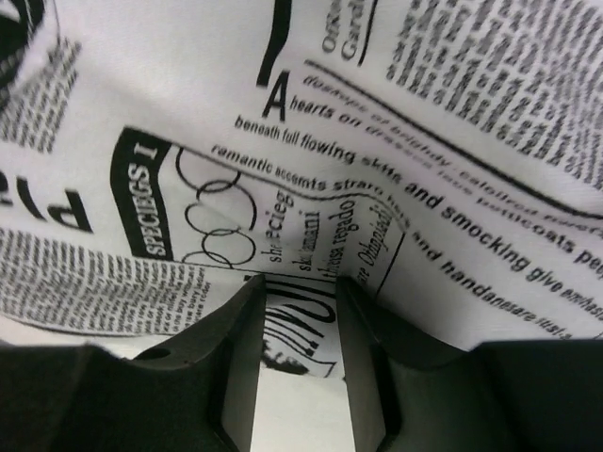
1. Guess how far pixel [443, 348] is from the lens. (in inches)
Pixel [443, 348] sits about 3.0in away.
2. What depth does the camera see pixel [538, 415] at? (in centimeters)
Pixel [538, 415] sits about 3.0cm away.
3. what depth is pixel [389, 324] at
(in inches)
Pixel [389, 324] sits about 3.6in away.
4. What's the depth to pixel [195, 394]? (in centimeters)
Around 5.6cm.
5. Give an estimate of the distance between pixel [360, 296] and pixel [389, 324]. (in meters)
I'd say 0.025m.
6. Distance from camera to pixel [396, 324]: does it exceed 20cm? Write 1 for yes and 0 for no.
0
